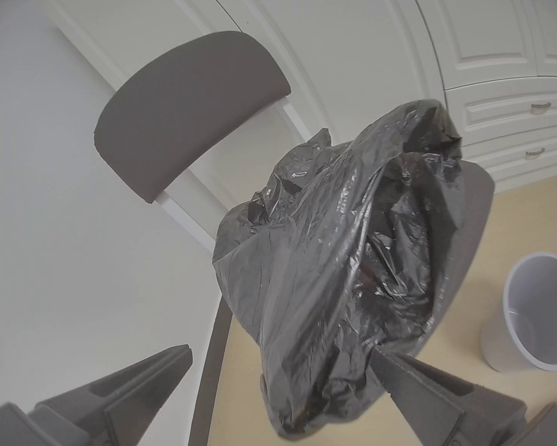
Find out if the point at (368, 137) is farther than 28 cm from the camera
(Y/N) N
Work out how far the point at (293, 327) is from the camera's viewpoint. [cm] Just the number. 10.9
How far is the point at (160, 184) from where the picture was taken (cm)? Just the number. 32.8
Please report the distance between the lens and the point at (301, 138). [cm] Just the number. 46.7
